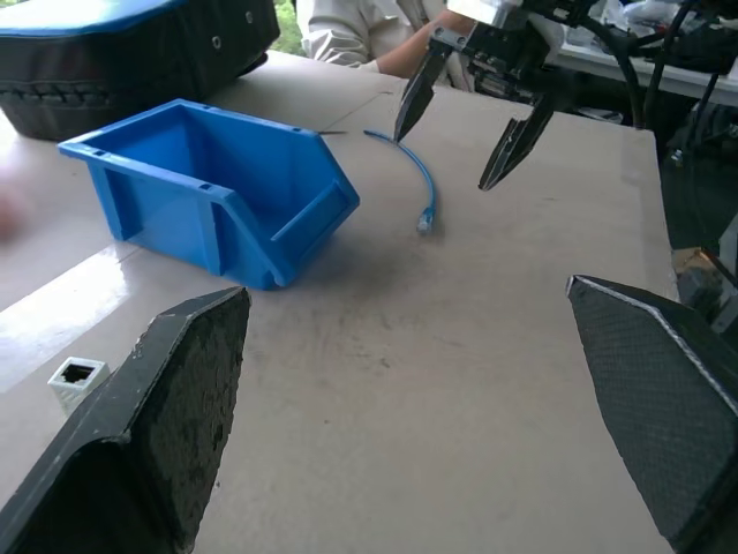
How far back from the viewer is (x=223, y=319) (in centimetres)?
8.5

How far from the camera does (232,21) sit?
1.805 feet

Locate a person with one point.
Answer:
(369, 28)

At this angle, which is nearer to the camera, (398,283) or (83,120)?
(398,283)

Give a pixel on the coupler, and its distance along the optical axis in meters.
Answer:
(73, 374), 0.211 meters

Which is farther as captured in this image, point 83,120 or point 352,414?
point 83,120

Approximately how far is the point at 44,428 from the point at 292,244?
169mm

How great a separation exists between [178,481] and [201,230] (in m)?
0.255

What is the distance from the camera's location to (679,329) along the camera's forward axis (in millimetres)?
68

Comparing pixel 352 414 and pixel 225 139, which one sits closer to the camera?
pixel 352 414

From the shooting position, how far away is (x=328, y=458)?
0.768ft

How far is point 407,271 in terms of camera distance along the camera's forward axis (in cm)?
35.6

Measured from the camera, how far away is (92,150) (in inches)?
11.66

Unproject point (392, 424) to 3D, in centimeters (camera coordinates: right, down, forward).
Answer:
(1.2, 8.1, 25.4)

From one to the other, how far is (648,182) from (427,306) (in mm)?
341

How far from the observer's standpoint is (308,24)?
39.51 inches

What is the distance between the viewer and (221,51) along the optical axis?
21.24 inches

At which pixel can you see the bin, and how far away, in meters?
[209, 196], 0.263 meters

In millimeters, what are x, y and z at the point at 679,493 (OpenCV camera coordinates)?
(44, 31, 65)

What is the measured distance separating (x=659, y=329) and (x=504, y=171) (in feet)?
0.930
